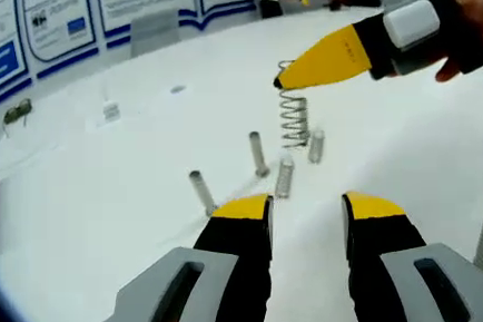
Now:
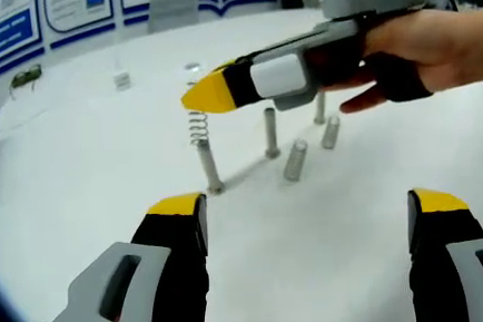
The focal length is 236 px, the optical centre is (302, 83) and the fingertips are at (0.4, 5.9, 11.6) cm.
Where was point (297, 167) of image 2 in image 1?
[286, 184]
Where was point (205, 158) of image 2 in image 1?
[198, 186]
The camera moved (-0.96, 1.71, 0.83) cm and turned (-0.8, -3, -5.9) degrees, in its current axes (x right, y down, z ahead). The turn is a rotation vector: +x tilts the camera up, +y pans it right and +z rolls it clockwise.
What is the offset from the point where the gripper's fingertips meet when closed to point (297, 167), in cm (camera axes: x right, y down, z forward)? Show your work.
Match in image 1: (286, 184)
Lens distortion: too large to triangulate
Estimated depth ≈ 23.3 cm
Right of the camera ≈ -0.6 cm
Down from the camera ≈ 8.7 cm
From the fingertips = (right, down, depth) - fingertips = (-0.6, 8.7, 23.3) - (0.4, 5.9, 11.6) = (-1.0, 2.8, 11.7) cm
Between the fingers? no
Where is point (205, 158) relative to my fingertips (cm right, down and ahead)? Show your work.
Match in image 1: (198, 186)
Lens distortion: too large to triangulate
Estimated depth ≈ 18.2 cm
Right of the camera ≈ -8.3 cm
Down from the camera ≈ 6.4 cm
From the fingertips = (right, down, depth) - fingertips = (-8.3, 6.4, 18.2) - (0.4, 5.9, 11.6) = (-8.7, 0.5, 6.6) cm
Between the fingers? no
